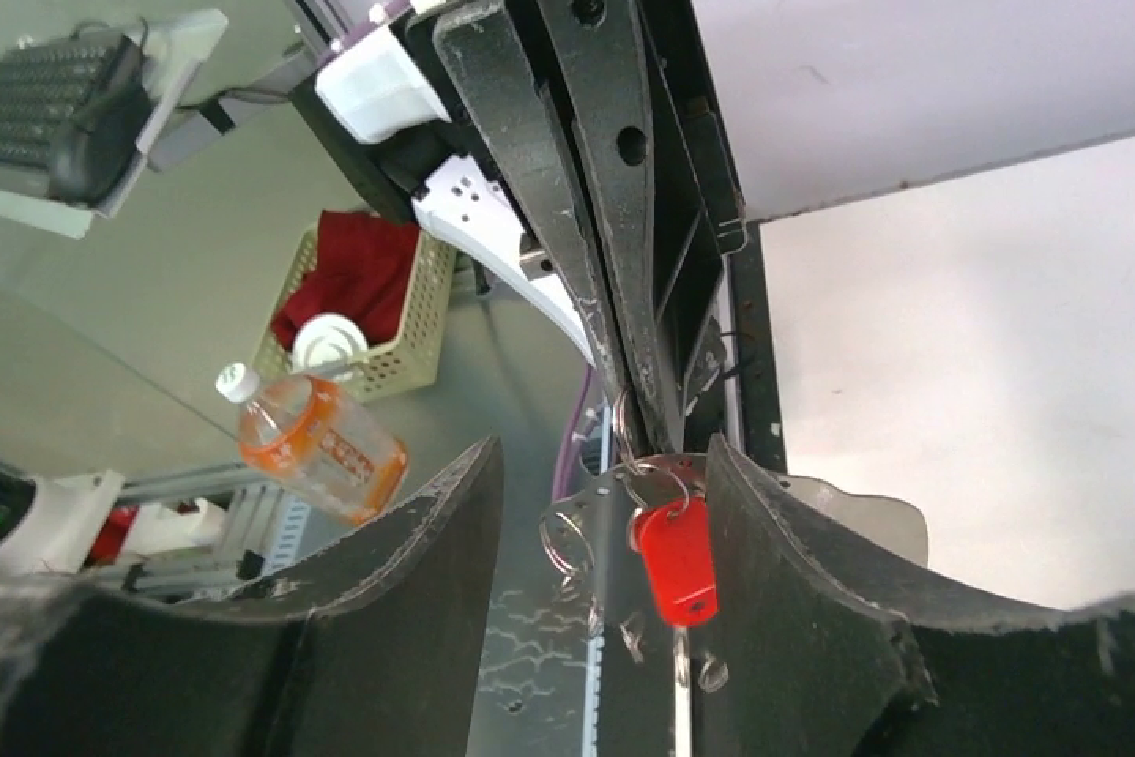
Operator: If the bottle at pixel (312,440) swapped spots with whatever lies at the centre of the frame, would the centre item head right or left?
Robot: left
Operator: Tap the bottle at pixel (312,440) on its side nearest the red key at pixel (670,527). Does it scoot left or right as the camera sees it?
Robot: left
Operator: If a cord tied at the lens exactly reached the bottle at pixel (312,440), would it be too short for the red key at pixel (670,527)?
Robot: no
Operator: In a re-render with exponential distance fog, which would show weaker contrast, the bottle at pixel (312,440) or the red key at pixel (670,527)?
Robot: the bottle
